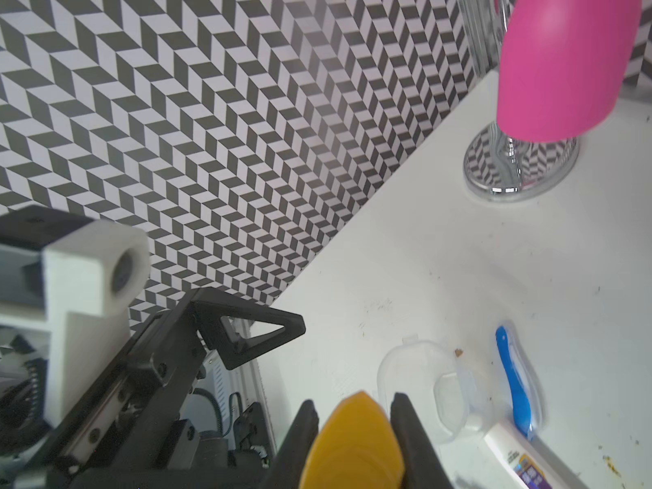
- Say the depth of the spot at (496, 190). (in mm) Just the number.
= 386
- I want to know how far the spot at (34, 55) is from the spot at (496, 190). (in mm) Just the number.
= 576
- Does the spot at (340, 395) lie beyond 1000mm of the camera? Reply YES or NO.
= NO
